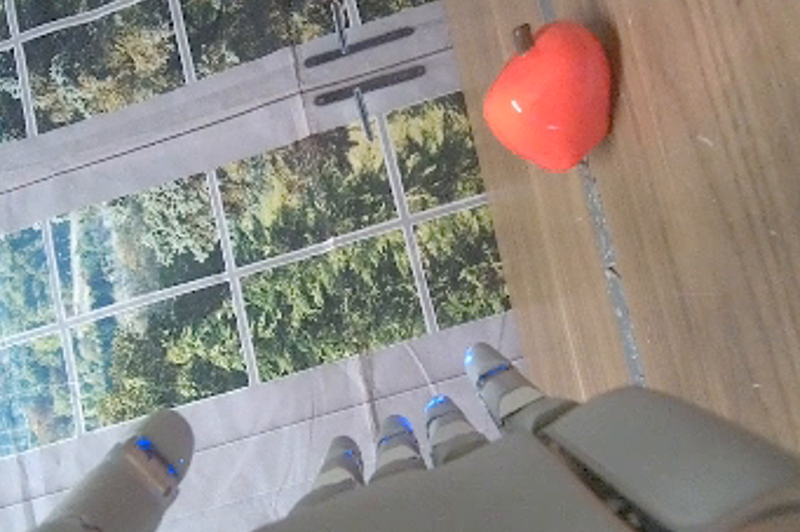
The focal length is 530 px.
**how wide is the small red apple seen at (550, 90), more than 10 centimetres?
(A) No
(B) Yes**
A

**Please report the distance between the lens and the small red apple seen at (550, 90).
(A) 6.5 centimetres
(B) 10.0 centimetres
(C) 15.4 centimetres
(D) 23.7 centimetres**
D

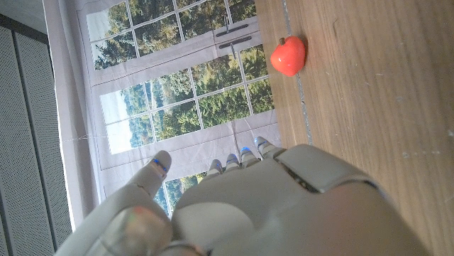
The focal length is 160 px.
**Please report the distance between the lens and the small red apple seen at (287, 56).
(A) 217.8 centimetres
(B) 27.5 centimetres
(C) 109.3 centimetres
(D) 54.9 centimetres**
B

